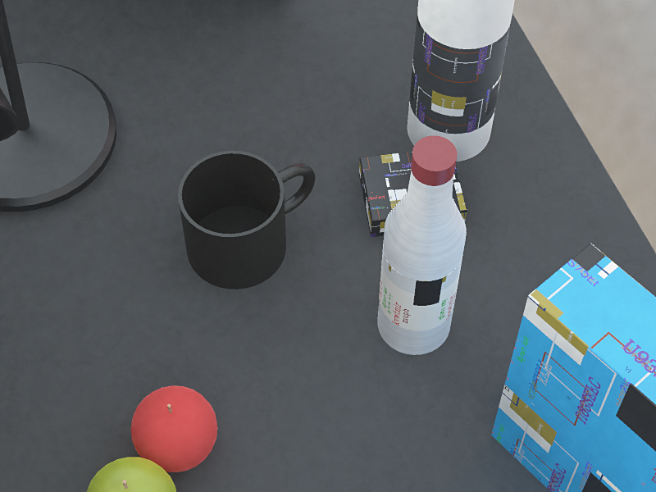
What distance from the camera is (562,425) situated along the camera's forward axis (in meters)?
0.896

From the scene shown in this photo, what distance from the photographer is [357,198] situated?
3.694ft

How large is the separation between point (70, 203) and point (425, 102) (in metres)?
0.321

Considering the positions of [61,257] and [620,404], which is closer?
[620,404]

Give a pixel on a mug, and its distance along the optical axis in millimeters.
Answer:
[235,207], 1115 millimeters

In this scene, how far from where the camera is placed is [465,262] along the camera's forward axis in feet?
3.577

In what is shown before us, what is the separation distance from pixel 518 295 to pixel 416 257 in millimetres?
180

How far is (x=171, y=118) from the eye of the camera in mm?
1173

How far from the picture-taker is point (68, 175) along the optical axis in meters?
1.116

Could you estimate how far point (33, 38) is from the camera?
1.225 meters

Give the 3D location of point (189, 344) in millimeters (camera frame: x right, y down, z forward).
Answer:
(-112, 80, 1046)

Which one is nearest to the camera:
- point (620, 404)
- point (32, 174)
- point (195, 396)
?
point (620, 404)

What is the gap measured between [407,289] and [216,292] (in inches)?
7.52

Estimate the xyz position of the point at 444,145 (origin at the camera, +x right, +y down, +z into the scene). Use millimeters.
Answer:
(78, -68, 868)

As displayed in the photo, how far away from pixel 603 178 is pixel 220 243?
14.00 inches

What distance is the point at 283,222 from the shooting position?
1051 mm

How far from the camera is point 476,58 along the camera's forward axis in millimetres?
1033

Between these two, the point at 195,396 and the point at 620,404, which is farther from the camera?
the point at 195,396
